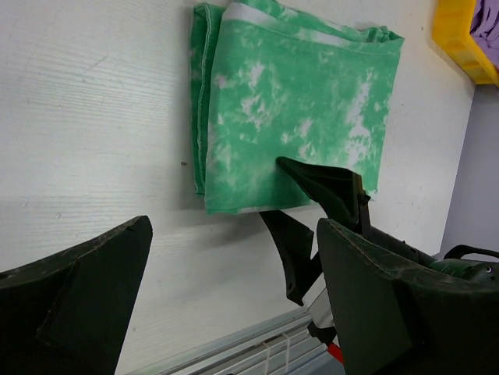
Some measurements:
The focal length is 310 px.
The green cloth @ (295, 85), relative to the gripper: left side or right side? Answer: Should be right.
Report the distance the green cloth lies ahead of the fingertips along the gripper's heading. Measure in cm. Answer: 19.9 centimetres in the pointing direction.
